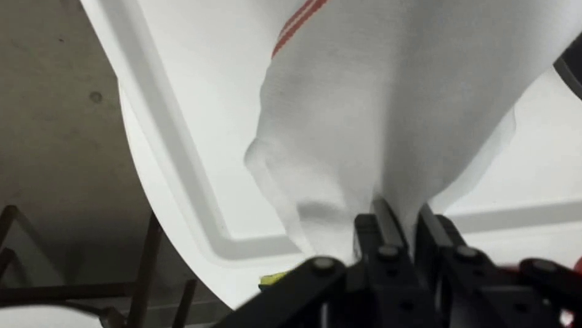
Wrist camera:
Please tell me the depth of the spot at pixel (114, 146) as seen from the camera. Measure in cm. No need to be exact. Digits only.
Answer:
131
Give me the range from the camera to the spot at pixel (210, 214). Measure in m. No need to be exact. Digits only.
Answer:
0.44
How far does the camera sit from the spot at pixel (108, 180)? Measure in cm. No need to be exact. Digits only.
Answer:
140
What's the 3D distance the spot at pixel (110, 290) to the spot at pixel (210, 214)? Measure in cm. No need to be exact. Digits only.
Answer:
107
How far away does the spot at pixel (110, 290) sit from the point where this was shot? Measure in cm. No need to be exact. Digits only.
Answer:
135
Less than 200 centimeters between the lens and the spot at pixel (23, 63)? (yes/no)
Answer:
Yes.
